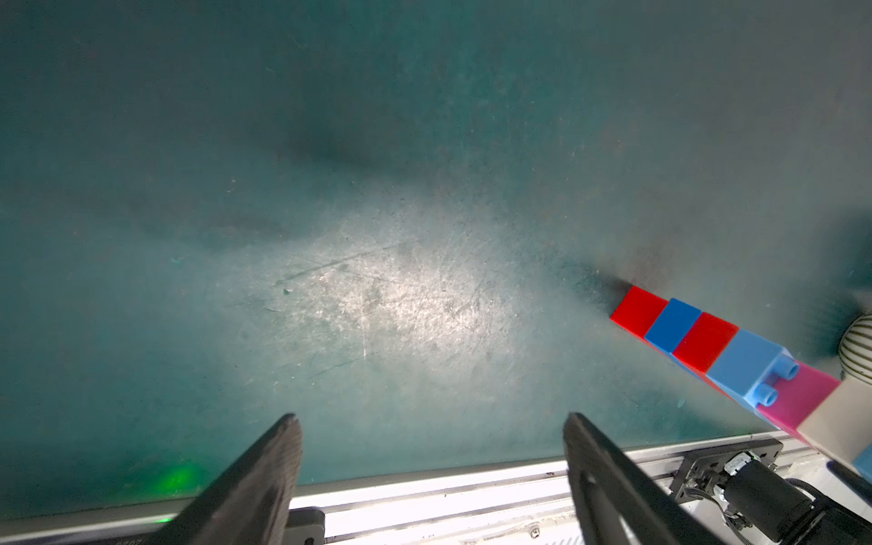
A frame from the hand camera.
Input: How much more forward travel do the fingers need to be level with the red block located at (693, 337)?
(A) 8.3 centimeters
(B) 16.3 centimeters
(C) 11.6 centimeters
Output: A
Input: Am I to the right of the red block located at (693, 337), meaning I should slide left?
(A) Yes
(B) No
Output: B
